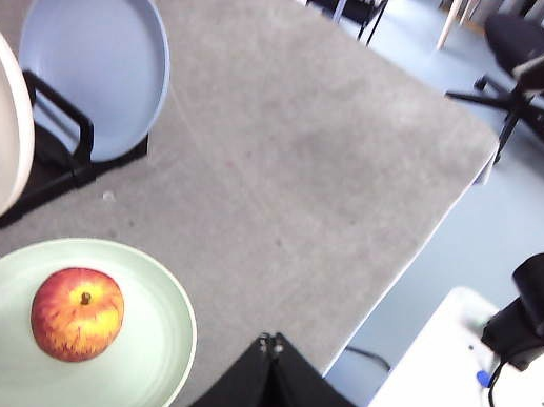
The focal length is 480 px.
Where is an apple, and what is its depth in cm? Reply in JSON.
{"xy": [77, 305], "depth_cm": 37.2}
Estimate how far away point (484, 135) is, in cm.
81.7
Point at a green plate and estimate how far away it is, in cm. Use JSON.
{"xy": [18, 397], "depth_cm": 38.1}
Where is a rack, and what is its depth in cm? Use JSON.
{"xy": [60, 170], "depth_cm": 50.8}
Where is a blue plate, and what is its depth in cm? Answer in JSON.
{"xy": [100, 52], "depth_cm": 51.5}
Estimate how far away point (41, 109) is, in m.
0.54
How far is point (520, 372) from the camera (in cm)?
53.1
